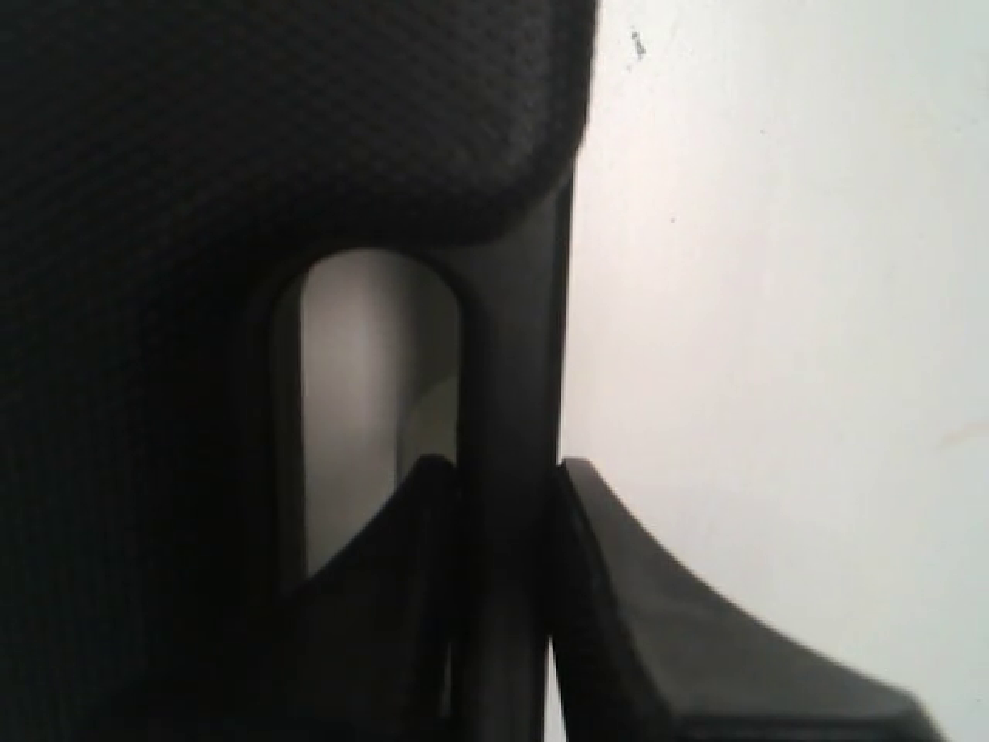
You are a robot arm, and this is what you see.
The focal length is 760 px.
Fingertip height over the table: 30 millimetres
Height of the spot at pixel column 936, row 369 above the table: 0 millimetres
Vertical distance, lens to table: 137 millimetres
